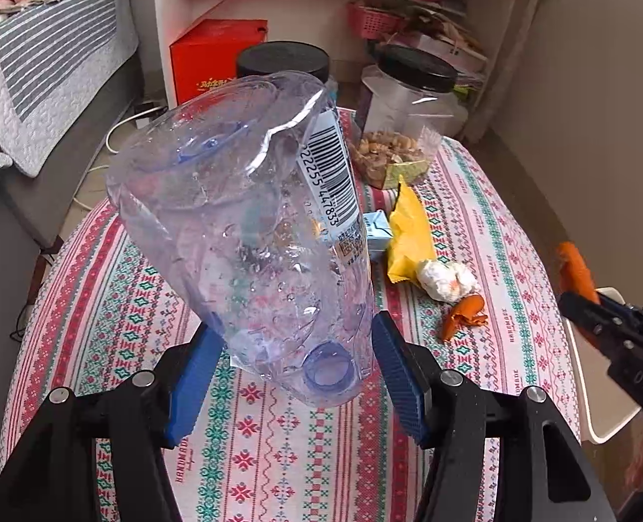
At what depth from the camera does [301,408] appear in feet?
0.747

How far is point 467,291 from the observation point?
289mm

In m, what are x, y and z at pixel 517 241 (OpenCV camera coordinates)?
(0.276, -0.023, 0.367)

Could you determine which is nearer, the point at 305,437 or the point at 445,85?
the point at 305,437

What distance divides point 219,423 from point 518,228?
45.1 centimetres

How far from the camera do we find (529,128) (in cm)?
75.1

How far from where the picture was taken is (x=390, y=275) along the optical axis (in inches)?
10.89

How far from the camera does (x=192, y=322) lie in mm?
252

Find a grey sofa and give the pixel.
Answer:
(5, 137)

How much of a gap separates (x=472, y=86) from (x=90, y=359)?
1103 millimetres

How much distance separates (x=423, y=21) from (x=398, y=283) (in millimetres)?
849

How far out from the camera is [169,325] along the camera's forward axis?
0.247 metres

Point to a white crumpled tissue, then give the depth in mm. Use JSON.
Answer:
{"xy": [446, 278], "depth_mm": 267}

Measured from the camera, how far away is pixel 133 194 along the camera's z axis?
6.6 centimetres

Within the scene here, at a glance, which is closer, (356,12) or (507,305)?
(507,305)

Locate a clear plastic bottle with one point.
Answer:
(249, 231)

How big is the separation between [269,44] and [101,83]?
68.5cm

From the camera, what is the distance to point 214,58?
0.660m

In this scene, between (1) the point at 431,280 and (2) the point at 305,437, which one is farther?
(1) the point at 431,280

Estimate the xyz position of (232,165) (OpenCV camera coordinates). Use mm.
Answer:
(-22, -24, 71)
